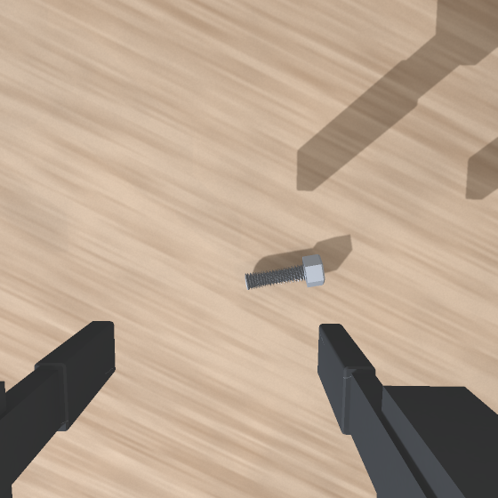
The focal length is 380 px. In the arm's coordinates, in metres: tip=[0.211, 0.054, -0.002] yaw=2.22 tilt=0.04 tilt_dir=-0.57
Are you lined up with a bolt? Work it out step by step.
Bolt: pixel (305, 272)
Going straight down, the gripper lands at: (231, 299)
Gap right in the image: about 0.033 m
Gap up in the image: about 0.015 m
Image right, in the arm's axes = (cos(yaw), sin(yaw)) = (cos(2.22), sin(2.22)) = (-0.605, 0.797)
Image up, in the arm's axes = (-sin(yaw), cos(yaw)) = (-0.797, -0.605)
Move = gap right * image right + gap up * image up = 0.033 * (-0.605, 0.797) + 0.015 * (-0.797, -0.605) = (-0.032, 0.017) m
Target = tip + move = (0.211, 0.054) + (-0.032, 0.017) = (0.179, 0.071) m
Length of the move = sqrt((-0.032)^2 + 0.017^2) = 0.036 m
Lined up (within 0.02 m)? 0.036 >= 0.02, so no
